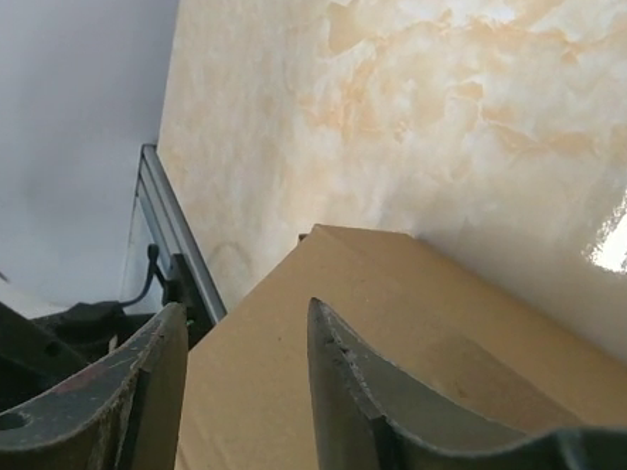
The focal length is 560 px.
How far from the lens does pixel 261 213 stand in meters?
0.390

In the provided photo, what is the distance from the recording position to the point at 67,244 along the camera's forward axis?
735 millimetres

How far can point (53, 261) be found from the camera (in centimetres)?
74.3

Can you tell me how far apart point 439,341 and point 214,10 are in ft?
1.322

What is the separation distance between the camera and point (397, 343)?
0.165m

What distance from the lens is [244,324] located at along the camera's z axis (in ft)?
0.684

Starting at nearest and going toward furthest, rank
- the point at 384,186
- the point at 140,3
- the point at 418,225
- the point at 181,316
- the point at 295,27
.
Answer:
the point at 181,316
the point at 418,225
the point at 384,186
the point at 295,27
the point at 140,3

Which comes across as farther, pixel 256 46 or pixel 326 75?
pixel 256 46

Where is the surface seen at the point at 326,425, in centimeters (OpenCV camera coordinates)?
(0.2, 3.8, 11.0)

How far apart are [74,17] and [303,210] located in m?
0.413

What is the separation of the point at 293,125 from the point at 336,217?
0.250ft

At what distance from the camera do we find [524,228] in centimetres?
19.9

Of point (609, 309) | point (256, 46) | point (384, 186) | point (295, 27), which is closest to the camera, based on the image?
point (609, 309)

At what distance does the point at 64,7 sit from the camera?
0.568 metres

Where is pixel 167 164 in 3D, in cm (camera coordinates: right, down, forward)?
(-16.3, -7.8, 60.7)

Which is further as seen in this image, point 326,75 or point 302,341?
point 326,75

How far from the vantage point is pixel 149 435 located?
8.9cm

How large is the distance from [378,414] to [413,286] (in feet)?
0.346

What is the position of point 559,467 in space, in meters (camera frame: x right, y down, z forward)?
(0.015, 0.014, 0.036)

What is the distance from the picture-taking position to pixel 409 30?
0.251 meters

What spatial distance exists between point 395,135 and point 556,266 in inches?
3.95

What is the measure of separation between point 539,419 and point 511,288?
0.079 meters

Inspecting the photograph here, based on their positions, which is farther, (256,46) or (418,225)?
(256,46)
